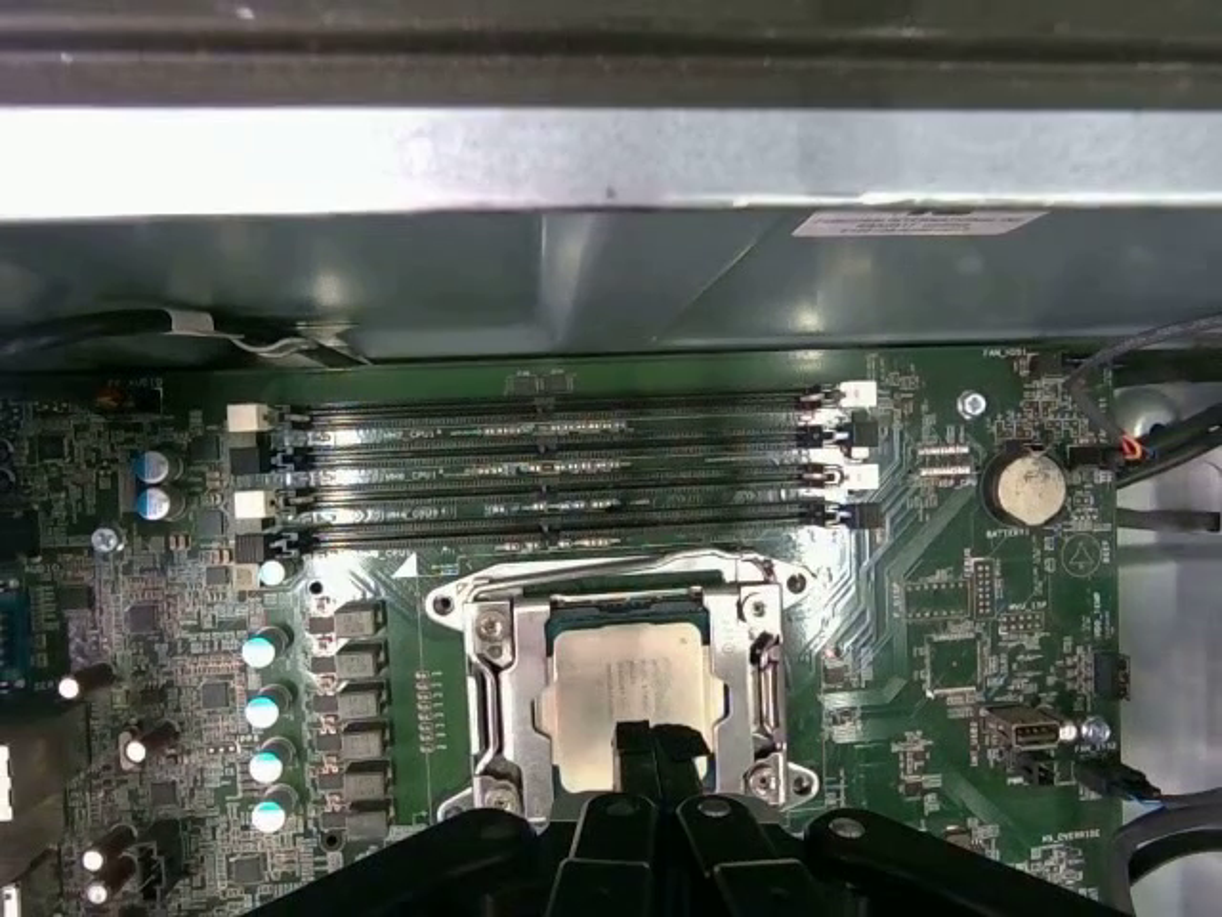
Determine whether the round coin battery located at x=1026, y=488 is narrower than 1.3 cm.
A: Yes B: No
B
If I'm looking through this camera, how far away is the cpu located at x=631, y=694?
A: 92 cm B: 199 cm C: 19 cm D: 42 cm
C
